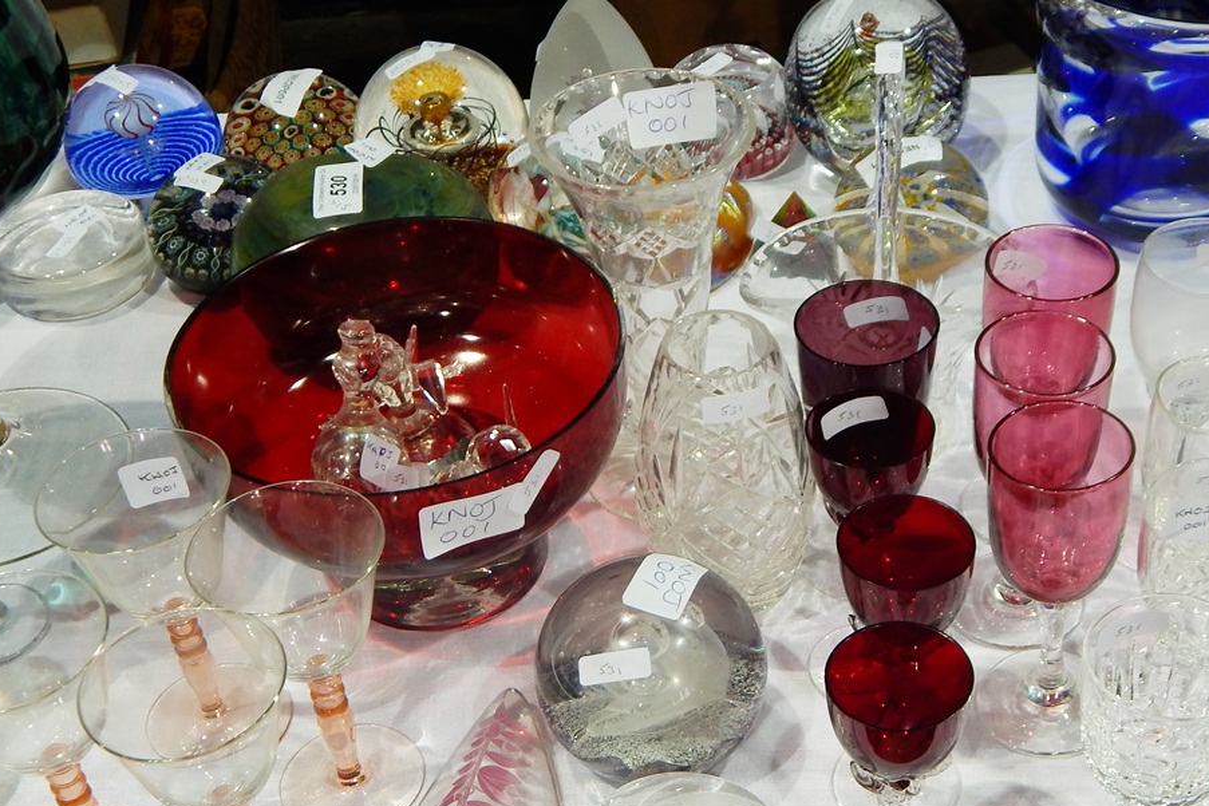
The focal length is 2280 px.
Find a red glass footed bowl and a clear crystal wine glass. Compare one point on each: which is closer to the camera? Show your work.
Red glass footed bowl: pixel (488, 370), depth: about 102.4 cm
Clear crystal wine glass: pixel (217, 782), depth: about 79.1 cm
Compare the depths: 79.1 < 102.4
Closer to the camera: clear crystal wine glass
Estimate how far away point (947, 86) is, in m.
1.154
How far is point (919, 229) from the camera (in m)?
1.089
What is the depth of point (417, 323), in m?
1.035
